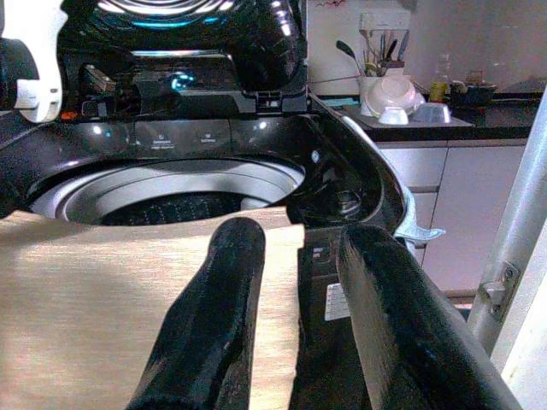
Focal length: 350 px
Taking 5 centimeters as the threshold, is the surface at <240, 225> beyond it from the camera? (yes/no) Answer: yes
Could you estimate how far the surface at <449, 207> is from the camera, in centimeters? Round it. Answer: The camera is 100 centimeters from the surface at <449, 207>.
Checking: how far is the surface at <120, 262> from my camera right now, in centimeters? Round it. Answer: It's 31 centimeters away.
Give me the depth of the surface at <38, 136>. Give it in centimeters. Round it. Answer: 59 centimeters, roughly.
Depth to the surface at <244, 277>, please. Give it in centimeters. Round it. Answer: 7 centimeters, roughly.
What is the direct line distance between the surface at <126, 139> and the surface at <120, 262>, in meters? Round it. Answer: They're about 0.41 meters apart.
